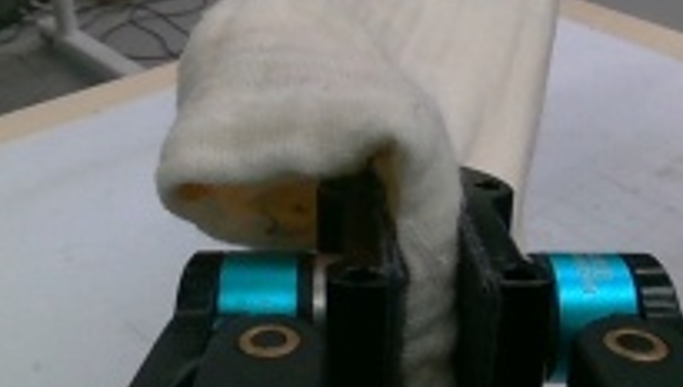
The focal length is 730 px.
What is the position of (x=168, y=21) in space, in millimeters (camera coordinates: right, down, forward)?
(-551, -546, 2298)

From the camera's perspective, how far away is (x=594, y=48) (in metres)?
0.598

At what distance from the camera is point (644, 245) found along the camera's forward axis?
38.8cm

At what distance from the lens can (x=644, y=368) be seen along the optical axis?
0.067m

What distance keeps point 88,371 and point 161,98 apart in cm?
24.8

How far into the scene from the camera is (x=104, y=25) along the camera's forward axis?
2.273m

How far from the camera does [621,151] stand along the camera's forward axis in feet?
1.525

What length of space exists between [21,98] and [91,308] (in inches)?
67.24

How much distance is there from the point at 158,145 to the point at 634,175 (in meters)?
0.299

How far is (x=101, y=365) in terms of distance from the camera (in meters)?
0.315

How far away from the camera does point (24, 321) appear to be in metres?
0.336

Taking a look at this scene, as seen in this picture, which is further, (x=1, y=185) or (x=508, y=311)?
(x=1, y=185)

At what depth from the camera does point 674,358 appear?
6.9 centimetres

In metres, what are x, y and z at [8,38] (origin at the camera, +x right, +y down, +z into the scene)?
(-1.006, -0.468, 2.171)

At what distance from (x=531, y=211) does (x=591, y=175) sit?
0.060 metres
